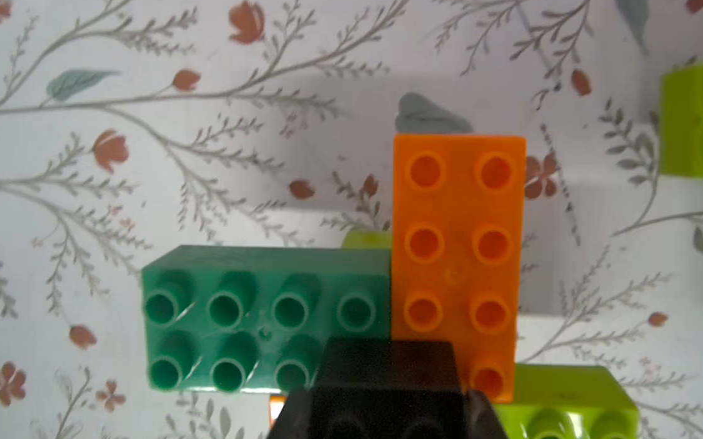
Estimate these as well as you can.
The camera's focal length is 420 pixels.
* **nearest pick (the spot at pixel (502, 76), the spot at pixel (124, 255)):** The spot at pixel (502, 76).
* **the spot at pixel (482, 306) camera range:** 105 mm.
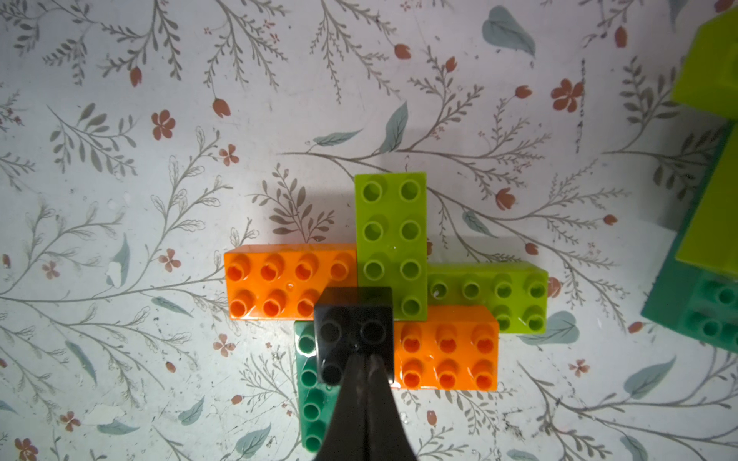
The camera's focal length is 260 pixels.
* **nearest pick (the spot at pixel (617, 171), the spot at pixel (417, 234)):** The spot at pixel (417, 234).
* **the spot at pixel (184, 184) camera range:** 163 mm.
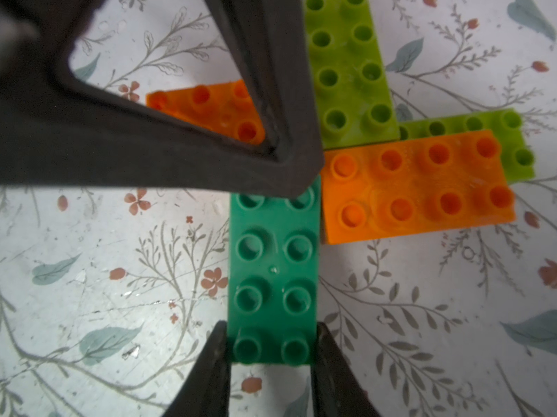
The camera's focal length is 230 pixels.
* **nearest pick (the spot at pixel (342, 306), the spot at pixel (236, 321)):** The spot at pixel (236, 321).
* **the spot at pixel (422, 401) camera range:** 107 mm.
